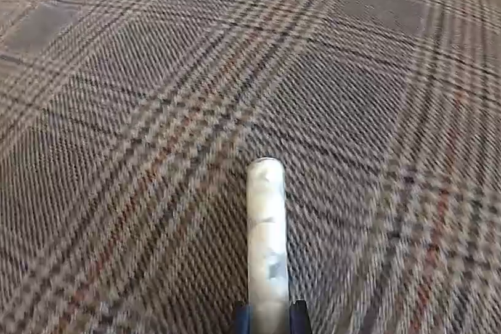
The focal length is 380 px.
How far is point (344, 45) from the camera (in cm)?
20.2
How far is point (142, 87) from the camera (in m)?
0.189
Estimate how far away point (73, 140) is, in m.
0.172
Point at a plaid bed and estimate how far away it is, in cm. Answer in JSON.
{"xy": [81, 126], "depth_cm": 17.6}
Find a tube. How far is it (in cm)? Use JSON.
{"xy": [266, 237], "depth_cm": 13.0}
